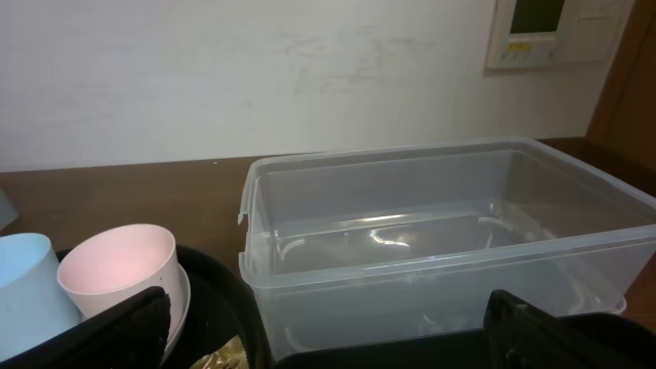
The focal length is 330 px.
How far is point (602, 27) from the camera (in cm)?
56.4
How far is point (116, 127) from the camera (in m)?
0.58
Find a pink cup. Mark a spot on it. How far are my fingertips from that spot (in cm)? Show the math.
Where the fingertips would meet: pixel (324, 305), depth ≈ 9.5 cm
Pink cup: pixel (124, 261), depth ≈ 26.7 cm
Forward = object depth - fingertip depth = 26.7 - 9.5 = 17.2 cm
Right of the fingertips ≈ -16.2 cm
Down from the fingertips ≈ 2.9 cm
Distance = sqrt(forward^2 + right^2 + down^2) = sqrt(17.2^2 + (-16.2)^2 + 2.9^2) = 23.8 cm
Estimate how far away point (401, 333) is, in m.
0.25
